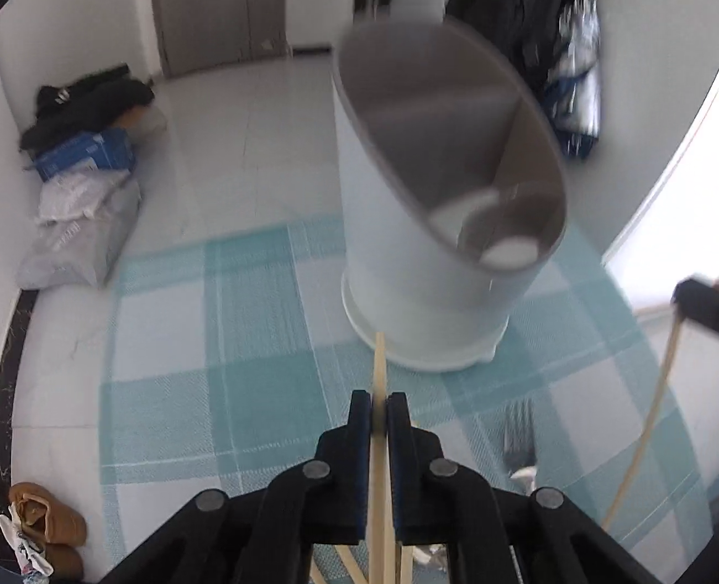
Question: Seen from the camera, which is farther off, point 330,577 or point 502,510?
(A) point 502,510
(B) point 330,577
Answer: B

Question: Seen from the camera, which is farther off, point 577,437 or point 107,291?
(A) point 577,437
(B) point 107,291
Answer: B

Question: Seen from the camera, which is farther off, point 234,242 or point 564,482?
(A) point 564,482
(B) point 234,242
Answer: B

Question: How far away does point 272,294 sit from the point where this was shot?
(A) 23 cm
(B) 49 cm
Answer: A

